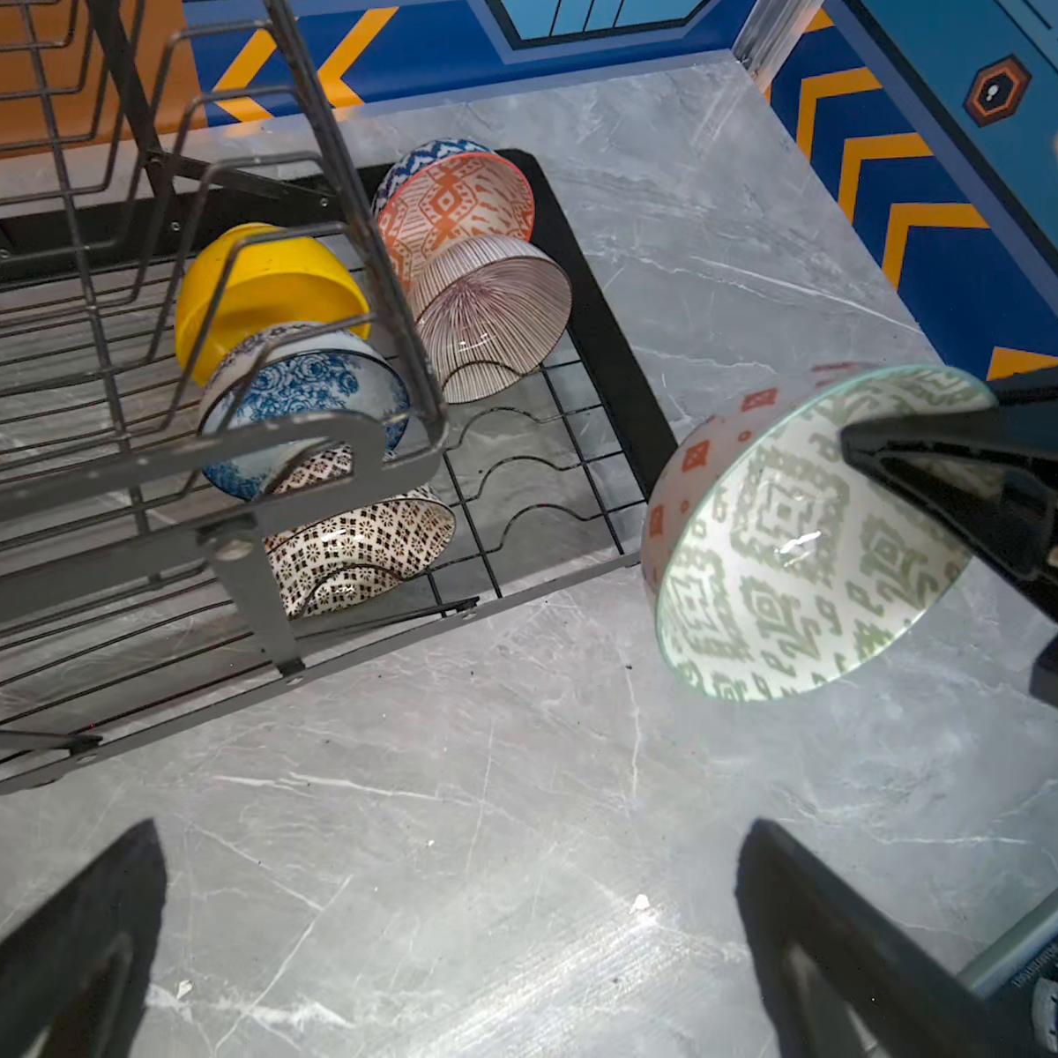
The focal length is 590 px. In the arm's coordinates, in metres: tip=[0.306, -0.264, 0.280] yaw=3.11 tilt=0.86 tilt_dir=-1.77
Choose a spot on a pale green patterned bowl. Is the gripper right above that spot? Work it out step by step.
Pale green patterned bowl: pixel (795, 540)
Going straight down, the gripper lands at: (362, 797)
Offset right in the picture ≈ 0.156 m
Offset up in the picture ≈ 0.091 m
Picture right, in the arm's axes = (cos(yaw), sin(yaw)) = (cos(3.11), sin(3.11)) = (-1.000, 0.032)
Picture up, in the arm's axes = (-sin(yaw), cos(yaw)) = (-0.032, -1.000)
Move = offset right × picture right + offset up × picture up = 0.156 × (-1.000, 0.032) + 0.091 × (-0.032, -1.000) = (-0.159, -0.086) m
Target = tip + move = (0.306, -0.264) + (-0.159, -0.086) = (0.147, -0.350) m
Length of the move = √((-0.159)² + (-0.086)²) = 0.181 m
Lined up (within 0.02 m)? 0.181 ≥ 0.02, so no
